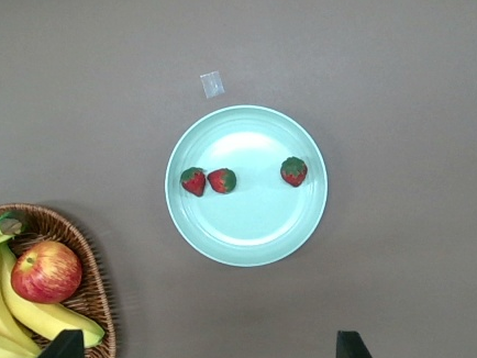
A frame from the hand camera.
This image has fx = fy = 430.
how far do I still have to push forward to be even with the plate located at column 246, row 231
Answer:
I'd say 374 mm.
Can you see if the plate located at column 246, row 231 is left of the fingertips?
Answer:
No.
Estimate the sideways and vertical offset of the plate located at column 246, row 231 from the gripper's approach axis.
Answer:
Shift 20 mm right and 36 mm down.
